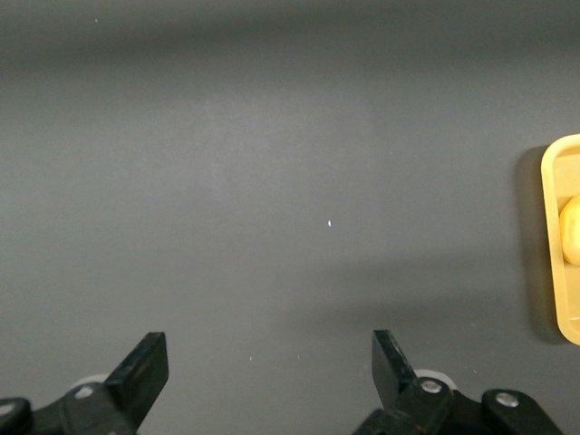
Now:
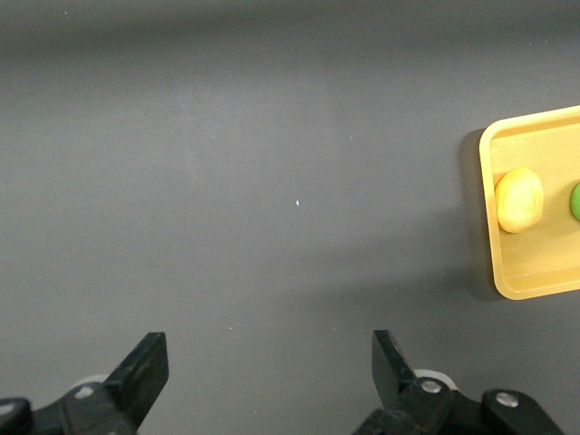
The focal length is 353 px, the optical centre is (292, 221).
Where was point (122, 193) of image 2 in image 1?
[143, 207]
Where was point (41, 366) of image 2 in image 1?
[49, 388]
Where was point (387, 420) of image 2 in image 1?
on the gripper
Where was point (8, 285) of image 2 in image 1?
[22, 300]
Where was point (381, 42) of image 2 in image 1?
[428, 49]
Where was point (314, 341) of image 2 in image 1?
[342, 378]
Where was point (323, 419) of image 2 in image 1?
out of view
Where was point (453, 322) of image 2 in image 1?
[505, 366]
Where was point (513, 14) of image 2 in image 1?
out of view
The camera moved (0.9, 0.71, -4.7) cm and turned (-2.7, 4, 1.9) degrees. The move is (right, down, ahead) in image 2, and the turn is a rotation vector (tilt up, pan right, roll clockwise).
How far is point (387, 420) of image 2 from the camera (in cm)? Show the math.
Same point in image 1: it moves with the camera, so can't triangulate
Depth by eye ≈ 8.4 cm
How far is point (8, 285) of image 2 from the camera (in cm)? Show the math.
Same point in image 1: (22, 300)
Lens distortion: small
Without the rotation = (22, 300) rotated by (2.7, -4, -1.9) degrees = (-13, 296)
Parallax in x = -13 - 8 = -21 px
Pixels from centre = -13 - 292 = -305 px
Depth = (focal length × move right - pixels from centre × move ahead) / parallax = (353 × 0.9 - (-305) × (-4.7)) / (-21) = (317.7 - 1433.5) / (-21) = -1115.8 / (-21) = 53.1 cm
